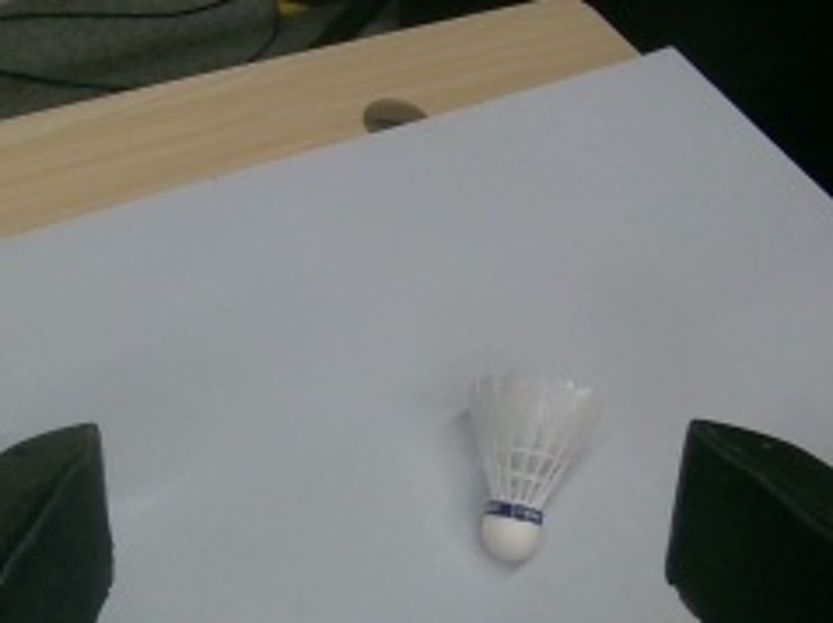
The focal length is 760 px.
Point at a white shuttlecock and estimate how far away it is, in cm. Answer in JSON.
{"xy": [533, 411], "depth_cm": 33.1}
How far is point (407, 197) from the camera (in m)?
0.448
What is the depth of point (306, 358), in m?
0.379
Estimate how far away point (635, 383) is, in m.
0.415
